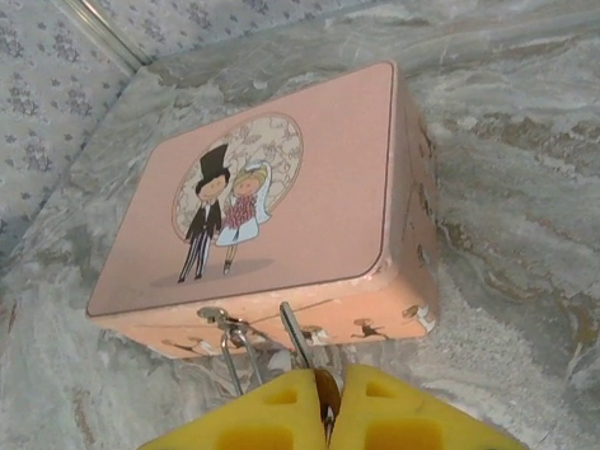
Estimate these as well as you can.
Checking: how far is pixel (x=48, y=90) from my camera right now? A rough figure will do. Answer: It's about 78 centimeters away.
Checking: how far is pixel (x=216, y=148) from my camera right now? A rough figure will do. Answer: It's about 39 centimeters away.
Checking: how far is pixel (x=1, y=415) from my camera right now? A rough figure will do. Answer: It's about 51 centimeters away.
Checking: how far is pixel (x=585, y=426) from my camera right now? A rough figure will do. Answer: It's about 24 centimeters away.
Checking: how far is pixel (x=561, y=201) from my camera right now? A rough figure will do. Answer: It's about 31 centimeters away.
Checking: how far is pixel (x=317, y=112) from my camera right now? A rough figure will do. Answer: It's about 35 centimeters away.
